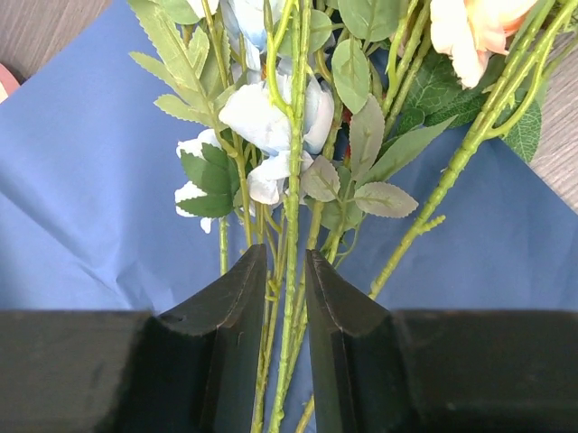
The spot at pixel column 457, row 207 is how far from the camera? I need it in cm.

17.2 centimetres

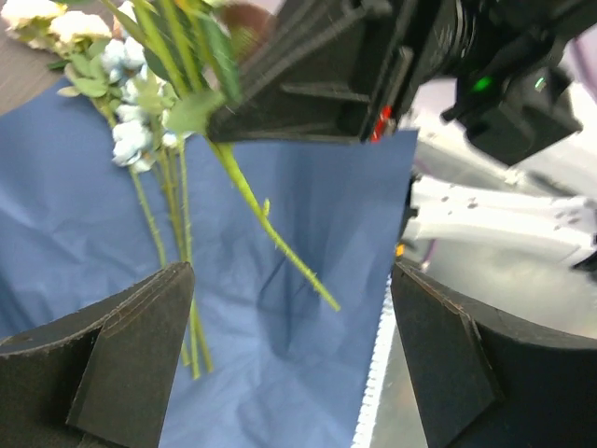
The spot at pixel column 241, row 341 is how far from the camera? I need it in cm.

44.3 centimetres

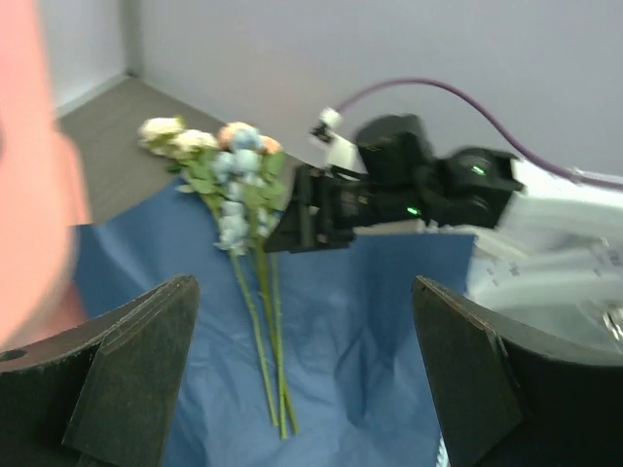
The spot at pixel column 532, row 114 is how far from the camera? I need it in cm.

63.1 centimetres

